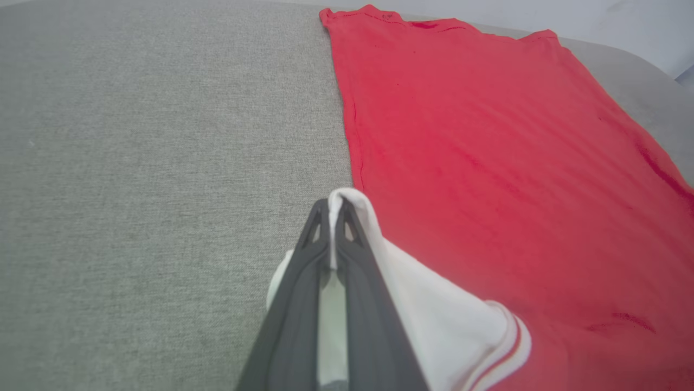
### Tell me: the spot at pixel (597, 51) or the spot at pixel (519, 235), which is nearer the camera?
the spot at pixel (519, 235)

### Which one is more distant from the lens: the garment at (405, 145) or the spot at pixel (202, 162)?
the garment at (405, 145)

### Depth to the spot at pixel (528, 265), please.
about 0.173m

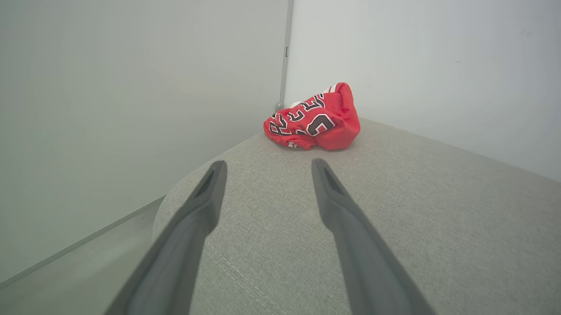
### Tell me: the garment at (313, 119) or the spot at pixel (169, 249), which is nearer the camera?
the spot at pixel (169, 249)

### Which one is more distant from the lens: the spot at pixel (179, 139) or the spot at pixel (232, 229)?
the spot at pixel (179, 139)

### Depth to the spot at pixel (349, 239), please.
about 0.066m

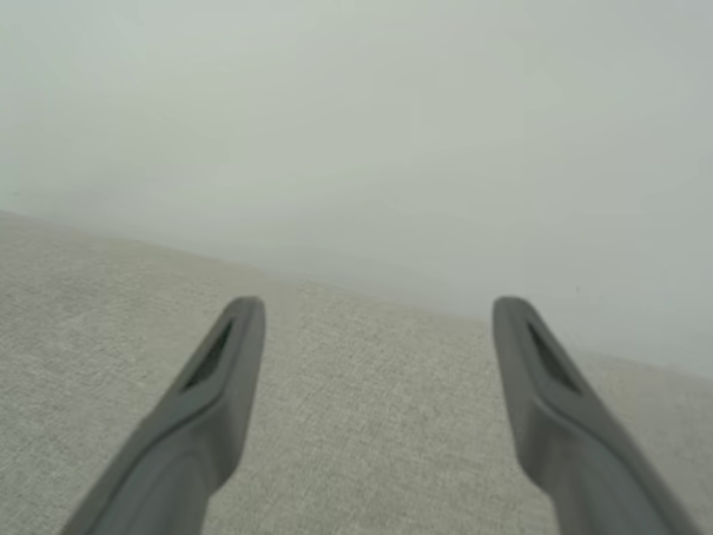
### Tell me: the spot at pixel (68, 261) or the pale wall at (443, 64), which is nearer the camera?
the spot at pixel (68, 261)

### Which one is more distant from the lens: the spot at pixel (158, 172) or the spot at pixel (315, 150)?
the spot at pixel (158, 172)

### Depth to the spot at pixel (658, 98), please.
about 0.421m

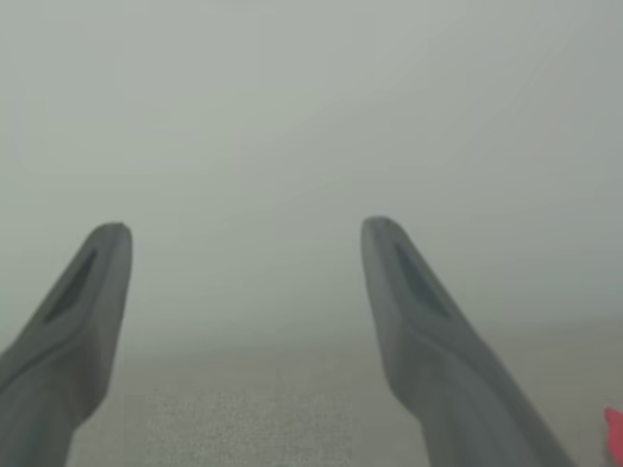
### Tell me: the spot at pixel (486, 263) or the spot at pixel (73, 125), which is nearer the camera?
the spot at pixel (73, 125)

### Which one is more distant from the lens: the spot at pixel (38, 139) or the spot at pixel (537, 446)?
the spot at pixel (38, 139)

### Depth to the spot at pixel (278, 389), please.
about 0.401m

